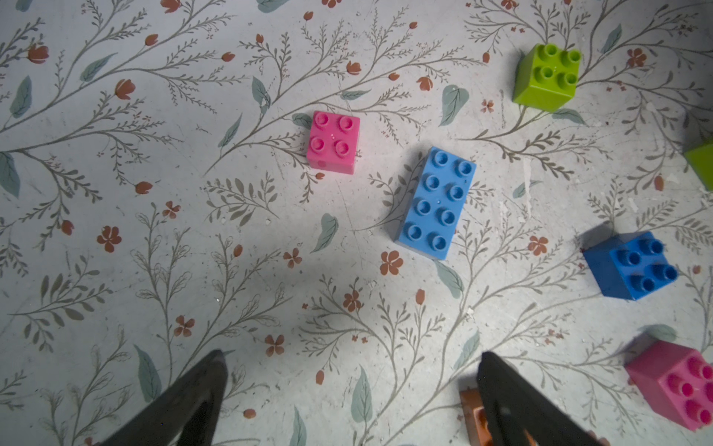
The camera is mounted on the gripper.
(1) Which sits closer to the frame's right border: the pink brick seen at x=333, y=142 or the orange brick seen at x=473, y=413?
Solution: The orange brick
(2) A sideways reach starts at the pink brick seen at x=333, y=142 and ends at the orange brick seen at x=473, y=413. Which image direction is that, left or right?
Solution: Right
